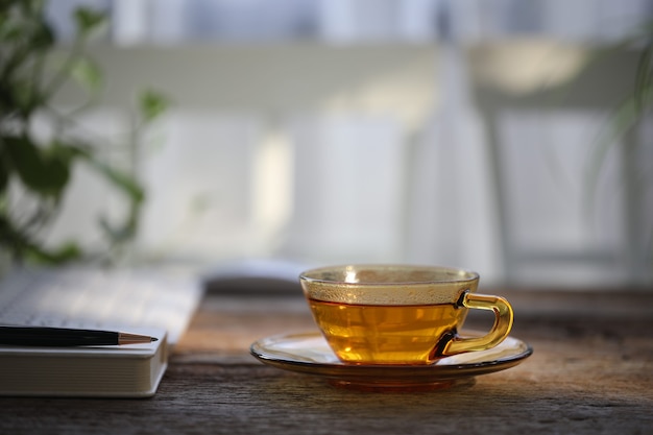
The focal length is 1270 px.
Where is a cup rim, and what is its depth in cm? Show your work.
Position in the image: (452, 280)
Opposite edges: (299, 273), (479, 275)
Size in the image = √((479 − 299)² + (275 − 273)²) = 180 px
Real size ≈ 9.5 cm
Depth = focal length × real size / size in the image = 1270 × 9.5 / 180 = 67.0 cm
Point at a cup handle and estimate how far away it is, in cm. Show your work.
Position in the image: (493, 333)
Opposite edges: (449, 355), (505, 299)
Size in the image = √((505 − 449)² + (355 − 299)²) = 79 px
Real size ≈ 4.0 cm
Depth = focal length × real size / size in the image = 1270 × 4.0 / 79 = 64.3 cm
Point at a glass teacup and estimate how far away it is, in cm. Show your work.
Position in the image: (400, 311)
Opposite edges: (310, 305), (512, 319)
Size in the image = √((512 − 310)² + (319 − 305)²) = 202 px
Real size ≈ 10.2 cm
Depth = focal length × real size / size in the image = 1270 × 10.2 / 202 = 64.1 cm
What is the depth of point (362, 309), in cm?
62.8
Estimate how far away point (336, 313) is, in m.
0.64
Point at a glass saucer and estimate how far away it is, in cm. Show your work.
Position in the image: (384, 376)
Opposite edges: (250, 351), (530, 355)
Size in the image = √((530 − 250)² + (355 − 351)²) = 280 px
Real size ≈ 14.1 cm
Depth = focal length × real size / size in the image = 1270 × 14.1 / 280 = 64.0 cm
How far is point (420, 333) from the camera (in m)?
0.63
